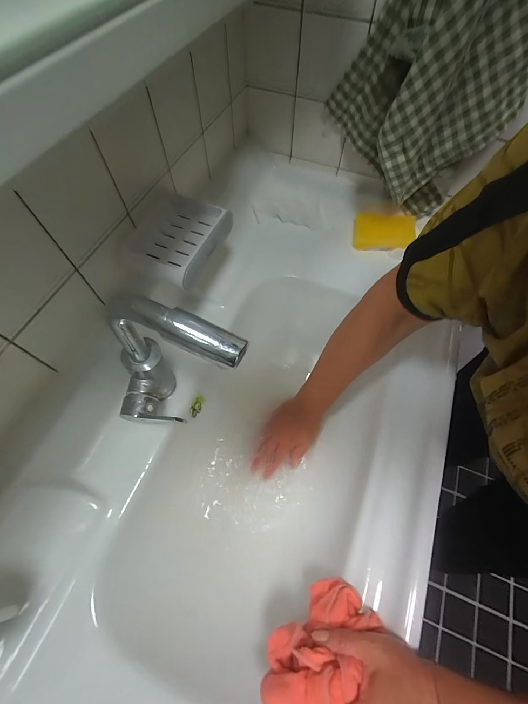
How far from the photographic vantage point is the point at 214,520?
472 mm

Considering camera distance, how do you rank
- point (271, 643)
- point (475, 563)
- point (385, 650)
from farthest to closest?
point (475, 563)
point (271, 643)
point (385, 650)

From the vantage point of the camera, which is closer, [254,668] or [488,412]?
[488,412]

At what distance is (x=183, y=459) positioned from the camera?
495 millimetres

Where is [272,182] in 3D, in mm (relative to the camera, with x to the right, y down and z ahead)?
(18, -335, 594)

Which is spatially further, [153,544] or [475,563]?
[475,563]

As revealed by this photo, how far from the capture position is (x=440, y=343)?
452 millimetres

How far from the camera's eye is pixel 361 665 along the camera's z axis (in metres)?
0.268

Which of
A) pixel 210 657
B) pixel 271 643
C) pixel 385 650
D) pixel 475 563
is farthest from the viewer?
pixel 475 563

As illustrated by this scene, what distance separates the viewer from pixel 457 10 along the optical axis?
0.314 m

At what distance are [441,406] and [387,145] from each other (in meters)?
0.379

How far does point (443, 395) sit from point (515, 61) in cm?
40.9

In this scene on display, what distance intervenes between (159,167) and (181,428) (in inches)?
15.35

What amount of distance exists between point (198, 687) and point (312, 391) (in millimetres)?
381

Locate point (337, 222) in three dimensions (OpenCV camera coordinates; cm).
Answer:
(14.6, -25.8, 59.7)

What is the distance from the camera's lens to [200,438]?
0.508m

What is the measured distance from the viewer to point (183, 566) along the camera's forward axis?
420 millimetres

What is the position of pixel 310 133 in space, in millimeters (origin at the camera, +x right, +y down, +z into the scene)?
(80, -381, 524)

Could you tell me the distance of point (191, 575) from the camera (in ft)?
1.358

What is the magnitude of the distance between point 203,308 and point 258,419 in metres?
0.218

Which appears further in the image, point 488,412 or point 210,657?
point 210,657

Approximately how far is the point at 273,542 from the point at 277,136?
708mm

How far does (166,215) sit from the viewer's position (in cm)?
42.3
